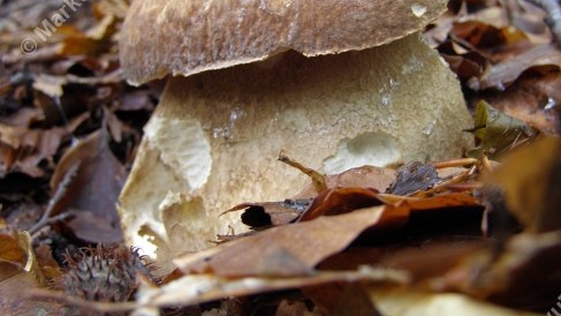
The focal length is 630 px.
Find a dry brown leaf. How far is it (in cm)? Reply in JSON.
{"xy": [242, 285], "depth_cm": 11.7}
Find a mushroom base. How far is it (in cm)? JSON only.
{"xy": [272, 118], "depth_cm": 20.1}
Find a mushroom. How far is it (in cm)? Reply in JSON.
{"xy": [286, 70], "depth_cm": 20.0}
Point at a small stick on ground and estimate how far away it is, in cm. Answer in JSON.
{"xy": [551, 21], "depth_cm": 23.7}
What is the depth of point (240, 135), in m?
0.205
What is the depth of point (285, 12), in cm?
17.3
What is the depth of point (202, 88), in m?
0.214
